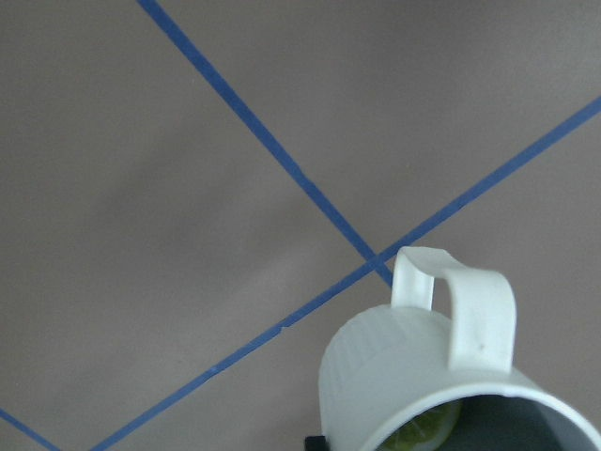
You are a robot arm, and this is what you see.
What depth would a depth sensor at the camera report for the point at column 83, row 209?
34.5 cm
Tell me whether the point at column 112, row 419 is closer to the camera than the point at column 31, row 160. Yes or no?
No
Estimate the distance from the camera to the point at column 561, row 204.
33.6 cm
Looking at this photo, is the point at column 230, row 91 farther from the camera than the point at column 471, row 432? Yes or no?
Yes
